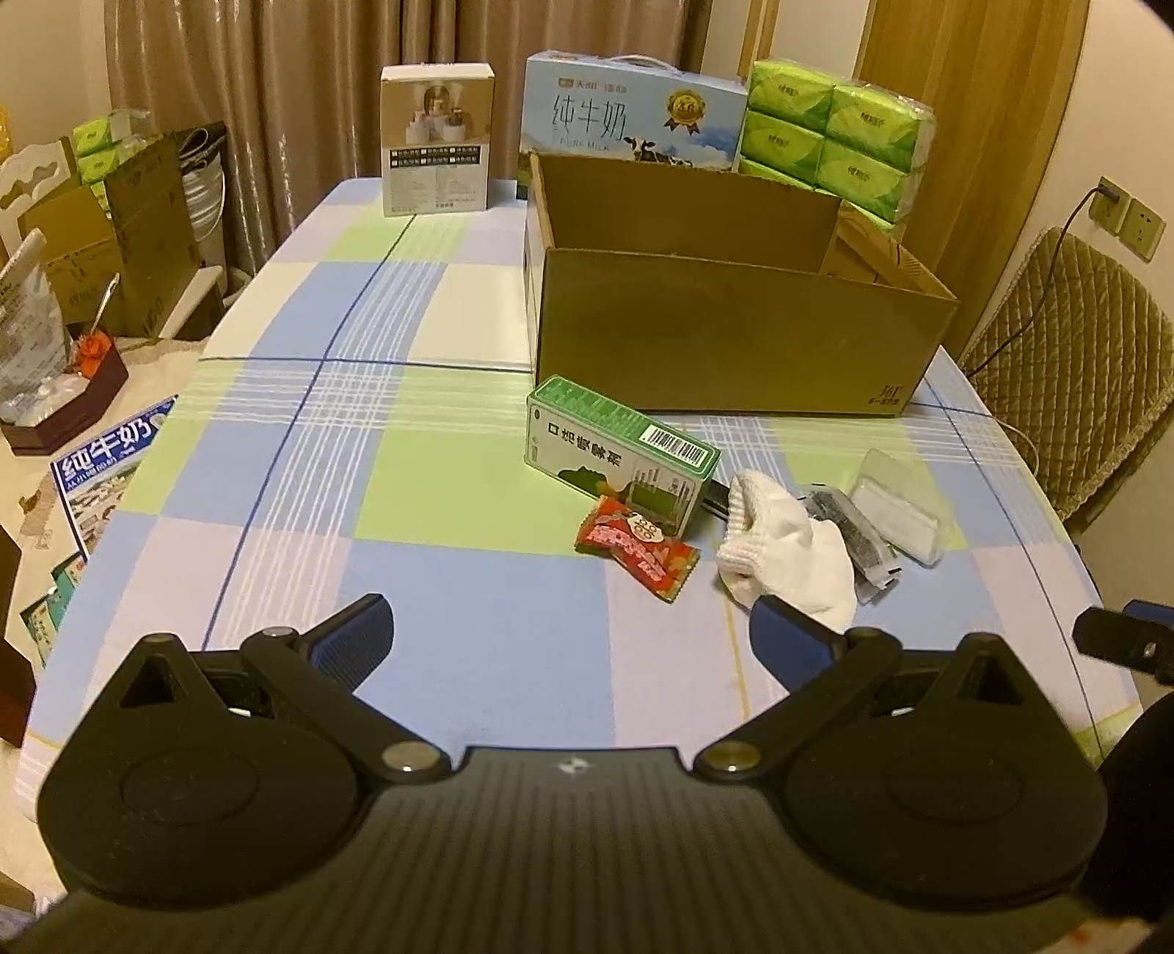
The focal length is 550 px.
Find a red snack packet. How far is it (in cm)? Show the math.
Position in the image: (637, 547)
Opposite edges: (586, 517), (687, 578)
Size in the image = √((687 − 586)² + (578 − 517)²) = 118 px
Real size ≈ 6.8 cm
Depth = focal length × real size ÷ size in the image = 550 × 6.8 ÷ 118 = 31.7 cm
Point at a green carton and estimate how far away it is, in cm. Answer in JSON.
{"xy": [617, 456], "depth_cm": 31.1}
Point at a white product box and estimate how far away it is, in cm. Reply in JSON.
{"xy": [437, 140], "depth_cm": 54.9}
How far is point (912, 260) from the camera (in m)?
0.40
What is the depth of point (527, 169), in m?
0.64
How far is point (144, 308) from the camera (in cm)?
86.0
